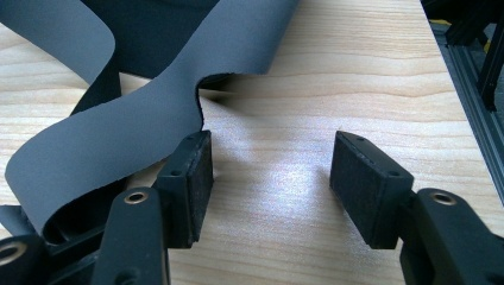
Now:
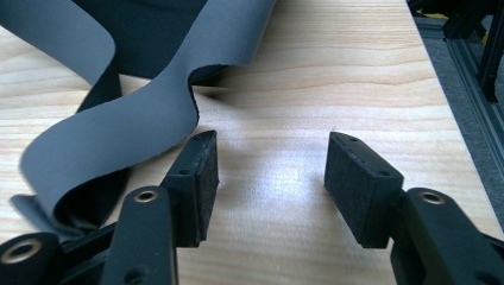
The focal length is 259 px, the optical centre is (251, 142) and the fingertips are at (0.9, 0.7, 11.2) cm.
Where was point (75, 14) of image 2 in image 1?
[73, 7]
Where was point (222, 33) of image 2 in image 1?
[238, 37]
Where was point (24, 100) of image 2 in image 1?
[15, 96]
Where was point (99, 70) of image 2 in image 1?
[97, 68]
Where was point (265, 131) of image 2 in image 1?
[274, 141]
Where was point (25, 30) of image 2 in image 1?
[18, 21]
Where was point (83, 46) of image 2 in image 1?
[81, 42]
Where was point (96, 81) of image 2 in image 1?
[94, 80]
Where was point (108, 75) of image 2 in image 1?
[107, 74]
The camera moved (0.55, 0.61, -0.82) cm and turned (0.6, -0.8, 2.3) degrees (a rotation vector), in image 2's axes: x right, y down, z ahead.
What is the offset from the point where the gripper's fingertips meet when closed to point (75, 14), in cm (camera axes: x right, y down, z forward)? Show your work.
Same point in image 1: (73, 7)
Lens distortion: small
Without the rotation = (73, 7) rotated by (-0.6, 0.8, -2.3) degrees = (74, 19)
Shift in y = 19 - 14 = 5 px, too small to triangulate
Estimated depth ≈ 13.0 cm
Right of the camera = (x - centre x) * depth / focal length = (75 - 251) * 13.0 / 259 = -8.8 cm
Down from the camera = (y - centre y) * depth / focal length = (14 - 142) * 13.0 / 259 = -6.4 cm
Offset = (right, down, depth) - fingertips = (-8.8, -6.4, 13.0) - (0.9, 0.7, 11.2) = (-9.7, -7.1, 1.8) cm
Between the fingers? no
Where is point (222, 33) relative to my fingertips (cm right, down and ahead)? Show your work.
Same point in image 1: (238, 37)
Lens distortion: small
Without the rotation = (238, 37) rotated by (-0.6, 0.8, -2.3) degrees = (238, 41)
Shift in x = 238 - 222 = 16 px
Pixels from centre = 238 - 251 = -13 px
Depth = (focal length * move right - pixels from centre * move ahead) / shift = (259 * 0.55 - (-13) * (-0.82)) / 16 = (142.45 - 10.66) / 16 = 131.79 / 16 = 8.2 cm
Right of the camera = (x - centre x) * depth / focal length = (222 - 251) * 8.2 / 259 = -0.9 cm
Down from the camera = (y - centre y) * depth / focal length = (33 - 142) * 8.2 / 259 = -3.5 cm
Offset = (right, down, depth) - fingertips = (-0.9, -3.5, 8.2) - (0.9, 0.7, 11.2) = (-1.8, -4.2, -3.0) cm
Between the fingers? no
